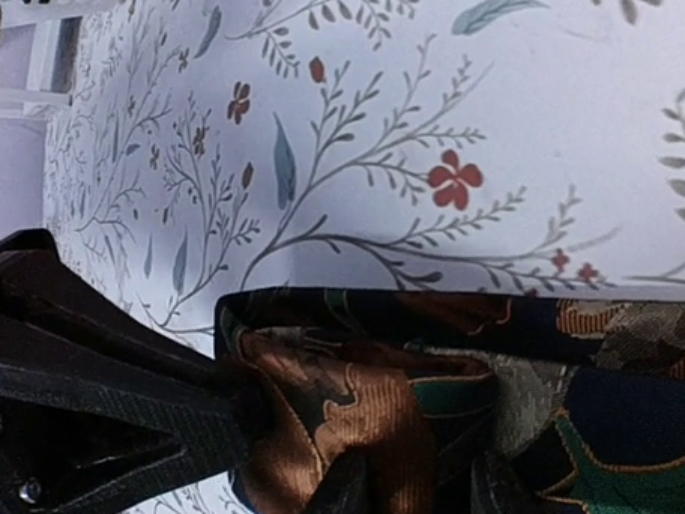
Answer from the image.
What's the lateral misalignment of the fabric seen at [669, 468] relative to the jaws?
Right by 3.9 centimetres.
